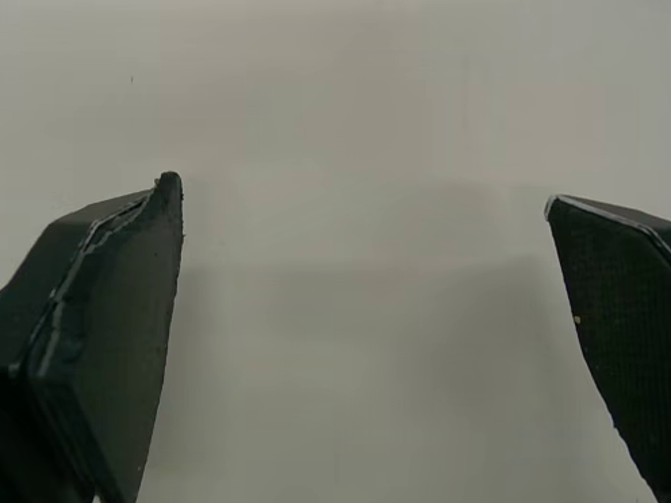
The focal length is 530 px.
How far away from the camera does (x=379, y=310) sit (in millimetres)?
111

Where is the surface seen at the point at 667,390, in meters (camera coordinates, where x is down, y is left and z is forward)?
(0.018, -0.042, 0.068)

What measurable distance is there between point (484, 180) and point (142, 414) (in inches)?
3.31

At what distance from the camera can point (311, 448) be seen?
0.332 feet

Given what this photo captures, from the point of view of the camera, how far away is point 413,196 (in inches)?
4.73

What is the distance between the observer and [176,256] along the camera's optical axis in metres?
0.095

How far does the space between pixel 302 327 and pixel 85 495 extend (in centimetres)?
5.3

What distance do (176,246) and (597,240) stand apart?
70mm

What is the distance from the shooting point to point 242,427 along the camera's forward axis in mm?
103

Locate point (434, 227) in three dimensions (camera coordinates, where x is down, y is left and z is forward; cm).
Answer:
(-0.5, -2.1, 11.6)

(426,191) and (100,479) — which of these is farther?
(426,191)

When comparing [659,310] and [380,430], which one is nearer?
[659,310]

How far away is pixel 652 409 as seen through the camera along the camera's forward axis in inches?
2.82

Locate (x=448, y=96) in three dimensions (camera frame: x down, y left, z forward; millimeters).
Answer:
(-38, -28, 130)

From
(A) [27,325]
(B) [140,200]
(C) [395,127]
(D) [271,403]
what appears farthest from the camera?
(C) [395,127]

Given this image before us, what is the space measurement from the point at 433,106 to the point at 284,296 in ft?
0.193

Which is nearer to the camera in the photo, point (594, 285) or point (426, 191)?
point (594, 285)

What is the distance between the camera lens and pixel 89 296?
6.1cm

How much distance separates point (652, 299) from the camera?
2.76 inches

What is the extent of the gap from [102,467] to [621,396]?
0.071 metres

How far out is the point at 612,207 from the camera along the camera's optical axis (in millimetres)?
84

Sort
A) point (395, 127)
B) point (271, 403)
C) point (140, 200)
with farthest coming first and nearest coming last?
point (395, 127) > point (271, 403) > point (140, 200)
